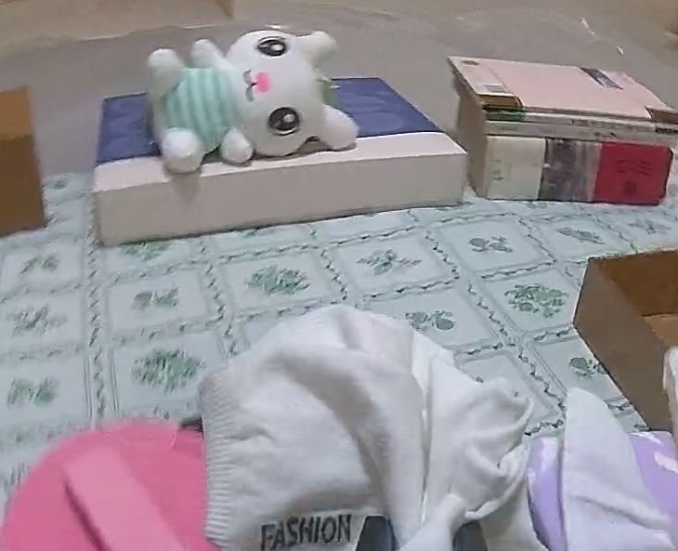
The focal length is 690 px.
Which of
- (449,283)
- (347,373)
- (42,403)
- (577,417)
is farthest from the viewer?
(449,283)

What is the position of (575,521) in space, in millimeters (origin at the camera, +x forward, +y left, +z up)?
(287, -106, -111)

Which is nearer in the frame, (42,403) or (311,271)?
(42,403)

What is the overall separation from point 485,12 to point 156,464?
5.034ft

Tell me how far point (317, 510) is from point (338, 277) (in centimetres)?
43.7

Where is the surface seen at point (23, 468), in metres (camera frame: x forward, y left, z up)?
(0.390, 0.200, -0.113)

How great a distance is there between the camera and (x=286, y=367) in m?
0.160

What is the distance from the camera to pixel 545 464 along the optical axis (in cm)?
32.2

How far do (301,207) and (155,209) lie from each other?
135mm

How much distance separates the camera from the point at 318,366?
0.516 ft

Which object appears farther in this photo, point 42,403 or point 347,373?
point 42,403

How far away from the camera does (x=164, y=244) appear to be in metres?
0.615

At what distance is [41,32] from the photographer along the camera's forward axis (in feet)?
4.753

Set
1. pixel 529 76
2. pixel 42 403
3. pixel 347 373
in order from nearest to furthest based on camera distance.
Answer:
pixel 347 373
pixel 42 403
pixel 529 76

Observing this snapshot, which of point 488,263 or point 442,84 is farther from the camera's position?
point 442,84

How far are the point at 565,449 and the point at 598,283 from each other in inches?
8.08

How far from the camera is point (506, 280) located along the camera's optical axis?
0.582 meters

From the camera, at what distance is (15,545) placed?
0.666ft

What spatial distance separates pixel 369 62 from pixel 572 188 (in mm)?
517

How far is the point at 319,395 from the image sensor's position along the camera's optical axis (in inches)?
6.19

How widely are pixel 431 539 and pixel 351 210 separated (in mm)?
544

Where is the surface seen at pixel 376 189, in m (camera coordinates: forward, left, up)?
(0.662, -0.035, 0.083)

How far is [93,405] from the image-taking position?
1.451 feet
